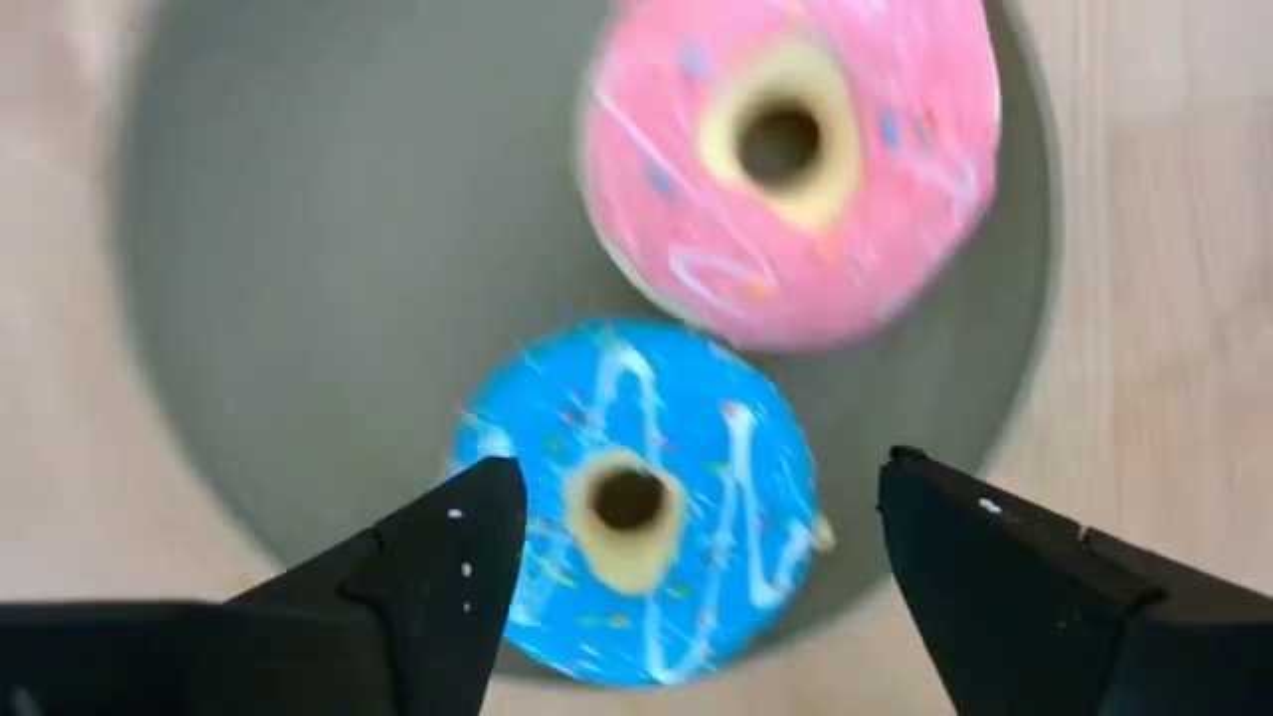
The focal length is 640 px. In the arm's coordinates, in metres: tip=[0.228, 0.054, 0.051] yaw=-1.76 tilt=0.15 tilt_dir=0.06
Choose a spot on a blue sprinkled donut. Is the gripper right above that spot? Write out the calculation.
Blue sprinkled donut: pixel (637, 496)
Spot straight below the gripper: (691, 402)
Error right in the image: about -0.013 m
Error up in the image: about -0.025 m
Image right, in the arm's axes = (cos(yaw), sin(yaw)) = (cos(-1.76), sin(-1.76)) = (-0.188, -0.982)
Image up, in the arm's axes = (-sin(yaw), cos(yaw)) = (0.982, -0.188)
Move = error right * image right + error up * image up = -0.013 * (-0.188, -0.982) + (-0.025) * (0.982, -0.188) = (-0.022, 0.017) m
New position = tip + move = (0.228, 0.054) + (-0.022, 0.017) = (0.206, 0.071) m
Length of the move = sqrt((-0.022)^2 + 0.017^2) = 0.028 m
Lined up (within 0.02 m)? 0.028 >= 0.02, so no
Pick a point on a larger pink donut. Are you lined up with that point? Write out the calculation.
Larger pink donut: pixel (798, 162)
Spot straight below the gripper: (691, 402)
Error right in the image: about 0.022 m
Error up in the image: about 0.054 m
Image right, in the arm's axes = (cos(yaw), sin(yaw)) = (cos(-1.76), sin(-1.76)) = (-0.188, -0.982)
Image up, in the arm's axes = (-sin(yaw), cos(yaw)) = (0.982, -0.188)
Move = error right * image right + error up * image up = 0.022 * (-0.188, -0.982) + 0.054 * (0.982, -0.188) = (0.049, -0.032) m
New position = tip + move = (0.228, 0.054) + (0.049, -0.032) = (0.277, 0.022) m
Length of the move = sqrt(0.049^2 + (-0.032)^2) = 0.059 m
Lined up (within 0.02 m)? 0.059 >= 0.02, so no
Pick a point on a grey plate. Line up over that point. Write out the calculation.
Grey plate: pixel (299, 259)
Spot straight below the gripper: (691, 402)
Error right in the image: about -0.099 m
Error up in the image: about 0.032 m
Image right, in the arm's axes = (cos(yaw), sin(yaw)) = (cos(-1.76), sin(-1.76)) = (-0.188, -0.982)
Image up, in the arm's axes = (-sin(yaw), cos(yaw)) = (0.982, -0.188)
Move = error right * image right + error up * image up = -0.099 * (-0.188, -0.982) + 0.032 * (0.982, -0.188) = (0.050, 0.091) m
New position = tip + move = (0.228, 0.054) + (0.050, 0.091) = (0.278, 0.145) m
Length of the move = sqrt(0.050^2 + 0.091^2) = 0.104 m
Already lined up (within 0.02 m)? 0.104 >= 0.02, so no
